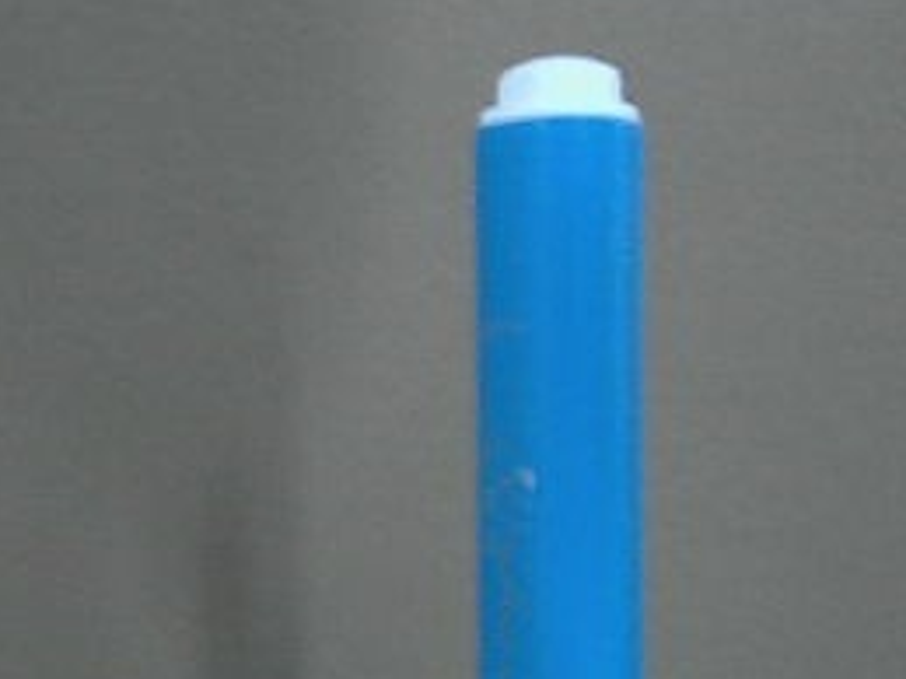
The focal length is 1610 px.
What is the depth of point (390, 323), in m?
0.264
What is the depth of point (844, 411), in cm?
27.0
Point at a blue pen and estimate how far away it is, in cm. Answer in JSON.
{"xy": [564, 141], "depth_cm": 13.3}
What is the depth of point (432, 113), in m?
0.264
